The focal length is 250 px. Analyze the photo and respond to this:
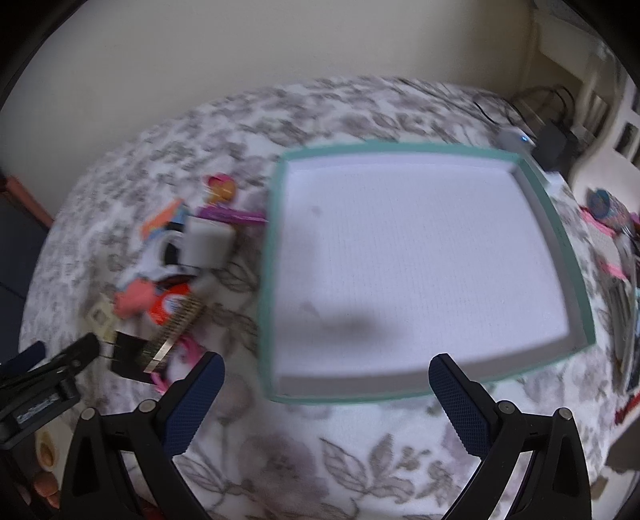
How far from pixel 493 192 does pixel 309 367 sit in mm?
259

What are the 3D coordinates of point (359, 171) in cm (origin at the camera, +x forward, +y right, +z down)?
(24.0, 3.7, -11.7)

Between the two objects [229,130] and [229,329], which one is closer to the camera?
[229,329]

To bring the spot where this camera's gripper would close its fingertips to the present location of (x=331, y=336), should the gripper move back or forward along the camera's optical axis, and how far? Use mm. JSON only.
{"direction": "forward", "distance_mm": 52}

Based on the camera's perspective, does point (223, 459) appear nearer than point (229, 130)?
Yes

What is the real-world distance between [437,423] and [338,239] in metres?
0.171

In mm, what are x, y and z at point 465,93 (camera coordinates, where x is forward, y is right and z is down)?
(312, 273, -368)

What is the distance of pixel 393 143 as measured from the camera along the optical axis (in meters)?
0.217

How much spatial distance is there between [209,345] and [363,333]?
5.12 inches

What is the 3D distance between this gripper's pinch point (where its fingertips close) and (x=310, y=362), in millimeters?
53

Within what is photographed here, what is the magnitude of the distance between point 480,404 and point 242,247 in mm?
222

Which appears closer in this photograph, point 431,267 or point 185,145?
point 431,267

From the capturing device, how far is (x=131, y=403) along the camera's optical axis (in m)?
0.175

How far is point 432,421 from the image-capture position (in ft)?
0.480

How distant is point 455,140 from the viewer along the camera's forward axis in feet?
0.827

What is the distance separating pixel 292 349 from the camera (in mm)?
181

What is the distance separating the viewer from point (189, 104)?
1.337 ft

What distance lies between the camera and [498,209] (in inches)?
8.02

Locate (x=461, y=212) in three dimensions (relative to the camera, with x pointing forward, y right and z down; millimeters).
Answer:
(207, 134, -68)

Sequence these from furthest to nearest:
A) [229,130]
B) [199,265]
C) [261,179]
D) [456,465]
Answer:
1. [229,130]
2. [261,179]
3. [199,265]
4. [456,465]

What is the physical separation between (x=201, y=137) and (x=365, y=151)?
29.8cm

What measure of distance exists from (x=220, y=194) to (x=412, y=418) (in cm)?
26.4

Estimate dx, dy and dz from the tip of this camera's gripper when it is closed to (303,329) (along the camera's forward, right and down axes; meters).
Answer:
(0.056, -0.017, 0.000)

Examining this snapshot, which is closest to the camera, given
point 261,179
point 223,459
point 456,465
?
point 456,465

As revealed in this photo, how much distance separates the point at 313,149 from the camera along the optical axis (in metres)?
0.226

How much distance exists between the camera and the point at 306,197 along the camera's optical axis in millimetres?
235

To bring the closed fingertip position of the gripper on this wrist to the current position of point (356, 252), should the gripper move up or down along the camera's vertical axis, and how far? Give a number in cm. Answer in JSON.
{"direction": "up", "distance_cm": 6.2}
